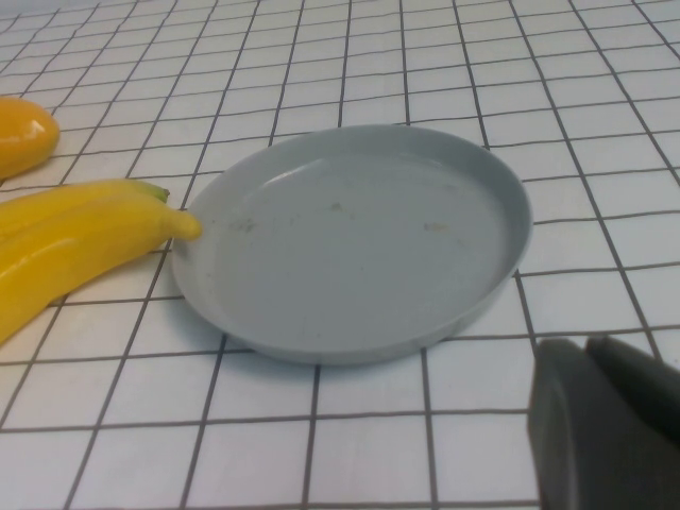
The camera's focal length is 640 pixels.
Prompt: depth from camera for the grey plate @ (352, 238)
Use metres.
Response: 0.358 m.

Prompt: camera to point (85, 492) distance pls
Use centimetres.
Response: 26.8 cm from the camera.

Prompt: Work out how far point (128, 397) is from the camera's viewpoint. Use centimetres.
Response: Somewhere near 30.2 cm.

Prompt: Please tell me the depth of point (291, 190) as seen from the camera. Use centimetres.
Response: Maybe 40.1 cm.

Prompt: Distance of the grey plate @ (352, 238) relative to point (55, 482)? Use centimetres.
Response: Approximately 18.6 cm.

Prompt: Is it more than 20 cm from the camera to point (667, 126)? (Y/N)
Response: Y.

